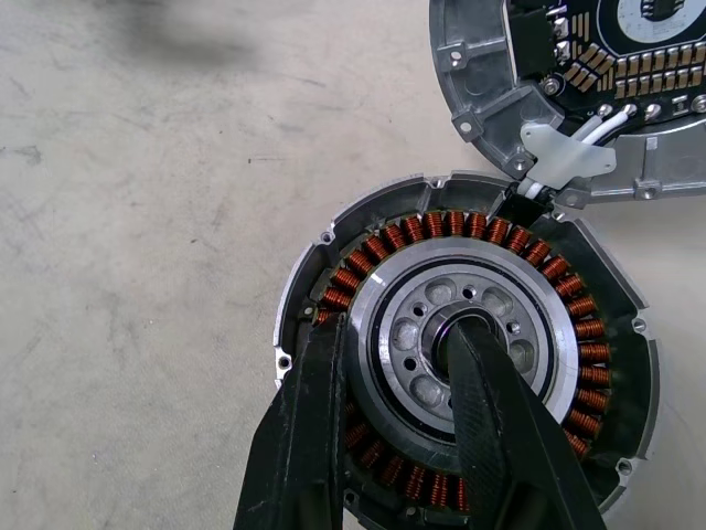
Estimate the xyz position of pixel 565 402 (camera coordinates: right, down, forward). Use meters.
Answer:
(0.051, 0.033, 0.101)

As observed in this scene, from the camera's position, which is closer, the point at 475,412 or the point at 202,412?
the point at 475,412

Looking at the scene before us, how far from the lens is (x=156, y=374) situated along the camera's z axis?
0.408ft

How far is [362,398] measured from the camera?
0.102 meters

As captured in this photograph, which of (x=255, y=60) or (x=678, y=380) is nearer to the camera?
(x=678, y=380)

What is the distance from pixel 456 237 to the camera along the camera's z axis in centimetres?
11.5

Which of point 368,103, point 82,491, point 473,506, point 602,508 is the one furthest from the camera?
point 368,103

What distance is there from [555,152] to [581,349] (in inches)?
1.90

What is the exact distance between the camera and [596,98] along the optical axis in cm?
10.0

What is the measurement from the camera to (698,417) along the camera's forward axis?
0.118 metres

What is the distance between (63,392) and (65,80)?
11.9 cm

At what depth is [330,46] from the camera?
16.9 cm

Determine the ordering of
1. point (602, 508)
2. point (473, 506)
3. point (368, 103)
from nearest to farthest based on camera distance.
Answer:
point (473, 506)
point (602, 508)
point (368, 103)

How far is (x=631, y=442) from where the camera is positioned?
0.312 ft

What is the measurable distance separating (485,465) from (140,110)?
0.161 meters

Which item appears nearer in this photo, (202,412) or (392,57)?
(202,412)

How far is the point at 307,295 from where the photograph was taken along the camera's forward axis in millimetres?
114

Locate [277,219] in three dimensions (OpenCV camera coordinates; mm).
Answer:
(-23, -14, 142)

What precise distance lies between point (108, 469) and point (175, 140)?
0.107m

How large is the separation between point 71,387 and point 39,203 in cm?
6.5

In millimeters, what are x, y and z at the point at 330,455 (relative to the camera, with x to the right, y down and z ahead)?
(-3, 28, 62)

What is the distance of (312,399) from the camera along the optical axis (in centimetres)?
7.0
